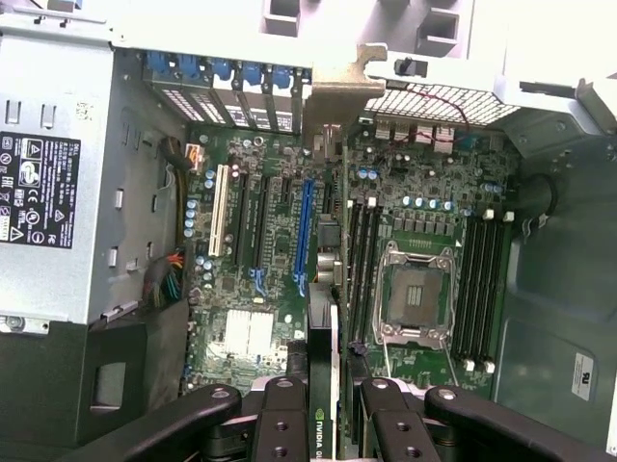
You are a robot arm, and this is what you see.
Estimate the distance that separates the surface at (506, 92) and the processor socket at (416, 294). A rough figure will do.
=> 20 centimetres
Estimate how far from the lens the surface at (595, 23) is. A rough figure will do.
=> 39 centimetres
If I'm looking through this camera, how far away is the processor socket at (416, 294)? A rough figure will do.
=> 37 centimetres
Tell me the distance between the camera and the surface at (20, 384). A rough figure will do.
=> 22 centimetres
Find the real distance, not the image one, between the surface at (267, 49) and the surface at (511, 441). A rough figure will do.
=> 21 centimetres
